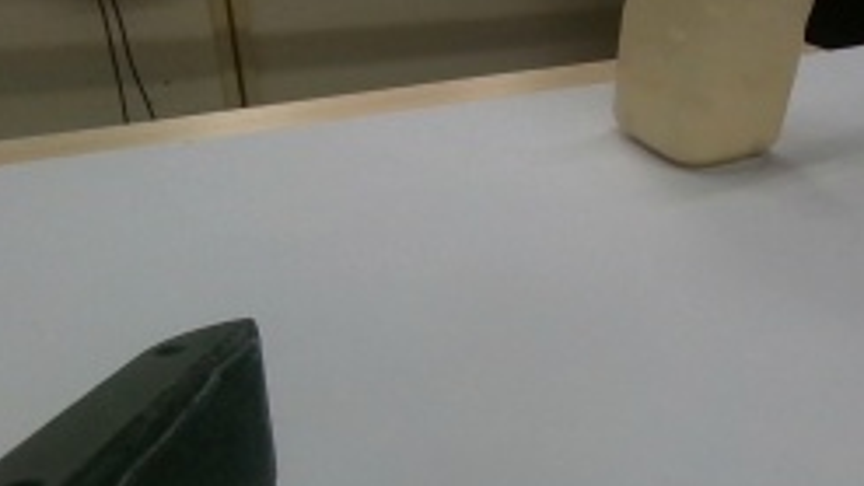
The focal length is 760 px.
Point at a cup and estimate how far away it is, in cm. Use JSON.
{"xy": [715, 8], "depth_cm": 37.4}
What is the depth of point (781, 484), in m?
0.23
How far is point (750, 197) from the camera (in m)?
0.40
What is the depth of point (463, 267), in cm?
32.5
